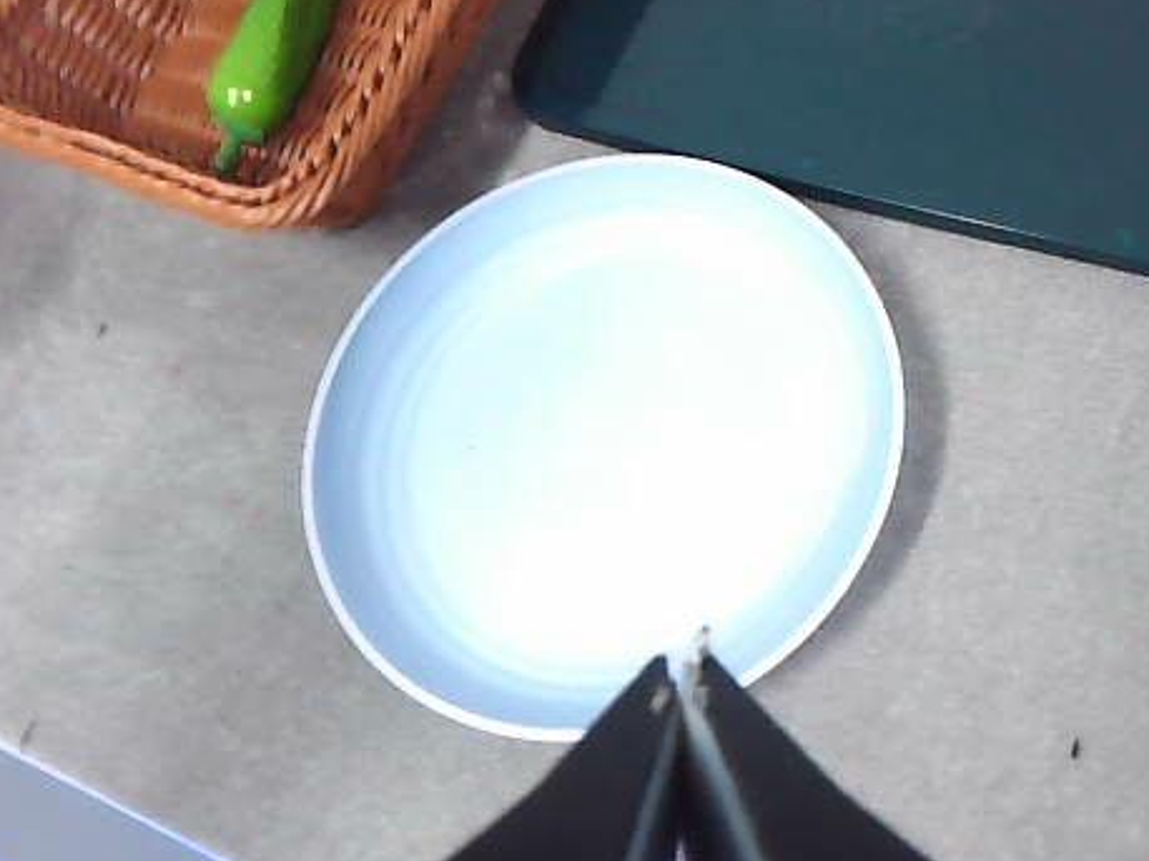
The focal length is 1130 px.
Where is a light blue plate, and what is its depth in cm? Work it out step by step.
Pixel: (603, 438)
Edge pixels: (310, 534), (893, 348)
Span in pixels = sqrt((893 - 310)^2 + (534 - 348)^2) = 612 px
Actual span: about 19.6 cm
Depth = focal length * actual span / span in pixels = 1130 * 19.6 / 612 = 36.2 cm
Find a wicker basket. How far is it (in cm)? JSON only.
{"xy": [79, 69], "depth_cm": 45.8}
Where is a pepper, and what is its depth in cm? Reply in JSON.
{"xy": [269, 56], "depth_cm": 42.9}
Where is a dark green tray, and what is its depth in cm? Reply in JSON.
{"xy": [1039, 56], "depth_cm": 38.7}
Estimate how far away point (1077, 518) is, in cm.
33.5
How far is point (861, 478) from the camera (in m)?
0.353
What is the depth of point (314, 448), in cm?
37.8
